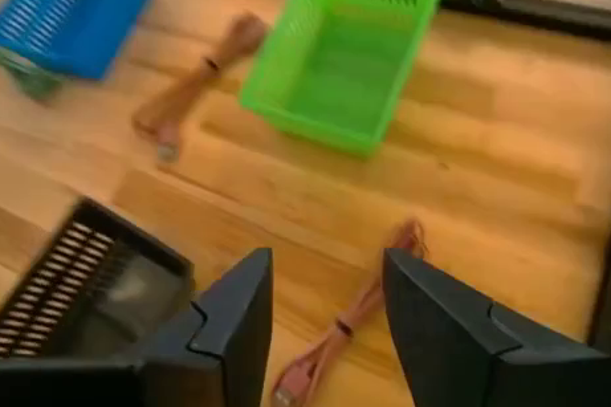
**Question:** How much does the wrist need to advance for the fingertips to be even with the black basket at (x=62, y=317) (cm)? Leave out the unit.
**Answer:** 19

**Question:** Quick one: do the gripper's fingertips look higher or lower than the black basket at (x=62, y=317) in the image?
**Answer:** higher

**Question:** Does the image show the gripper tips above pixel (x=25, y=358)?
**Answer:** yes

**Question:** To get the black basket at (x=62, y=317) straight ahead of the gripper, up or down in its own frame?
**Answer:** down

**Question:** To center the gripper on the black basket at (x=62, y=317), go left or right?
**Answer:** left

